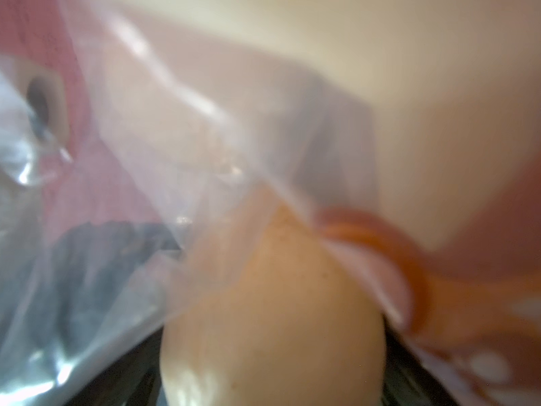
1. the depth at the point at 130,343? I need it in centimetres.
7.5
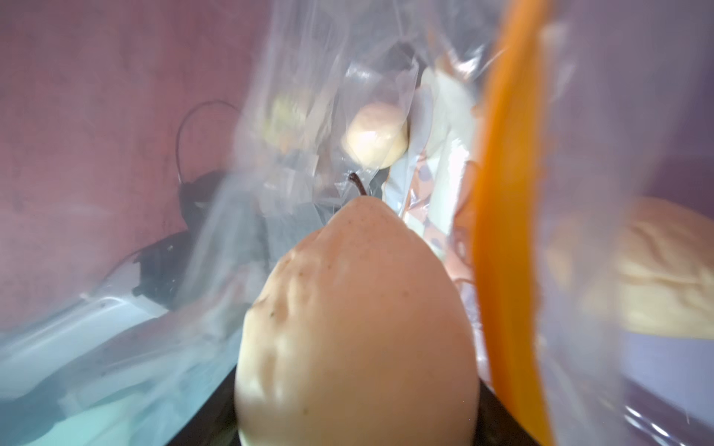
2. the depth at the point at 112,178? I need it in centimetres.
55.8
